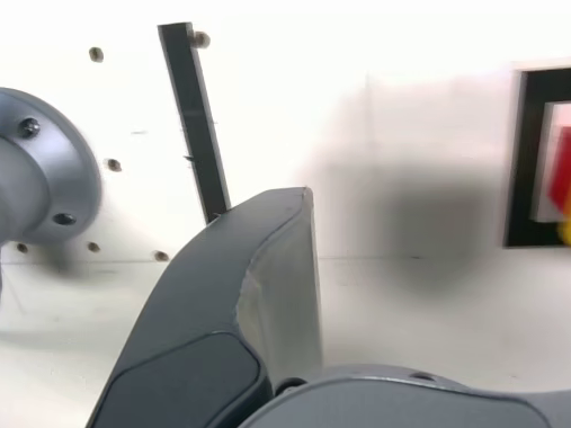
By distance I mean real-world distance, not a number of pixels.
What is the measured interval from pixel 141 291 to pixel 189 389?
282 millimetres

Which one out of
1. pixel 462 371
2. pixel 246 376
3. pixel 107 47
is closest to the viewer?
pixel 246 376

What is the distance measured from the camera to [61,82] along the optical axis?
0.270 meters

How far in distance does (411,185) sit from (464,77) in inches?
2.58

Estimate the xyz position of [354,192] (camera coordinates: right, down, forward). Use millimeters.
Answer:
(42, -13, 267)

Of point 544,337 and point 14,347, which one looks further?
point 14,347

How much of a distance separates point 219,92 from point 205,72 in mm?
13

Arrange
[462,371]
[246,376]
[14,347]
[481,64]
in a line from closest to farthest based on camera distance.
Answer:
[246,376] → [481,64] → [462,371] → [14,347]

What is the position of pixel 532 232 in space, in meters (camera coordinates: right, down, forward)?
(0.150, 0.011, 0.258)

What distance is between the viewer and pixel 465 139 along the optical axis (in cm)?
24.2

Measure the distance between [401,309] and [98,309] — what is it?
0.759 feet

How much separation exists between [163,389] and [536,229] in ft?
0.840

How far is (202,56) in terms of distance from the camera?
0.248 metres

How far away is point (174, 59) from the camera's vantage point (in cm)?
25.1

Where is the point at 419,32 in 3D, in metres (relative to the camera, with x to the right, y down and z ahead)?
(0.068, -0.092, 0.223)

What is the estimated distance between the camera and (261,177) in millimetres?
273

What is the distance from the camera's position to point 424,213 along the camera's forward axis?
26.5cm

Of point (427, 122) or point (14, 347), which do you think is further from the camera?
point (14, 347)

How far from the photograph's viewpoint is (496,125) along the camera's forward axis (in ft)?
0.774

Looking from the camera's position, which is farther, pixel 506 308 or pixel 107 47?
pixel 506 308

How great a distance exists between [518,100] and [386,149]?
0.240 ft

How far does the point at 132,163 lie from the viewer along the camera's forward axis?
11.22 inches

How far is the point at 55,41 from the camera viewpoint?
0.259 metres
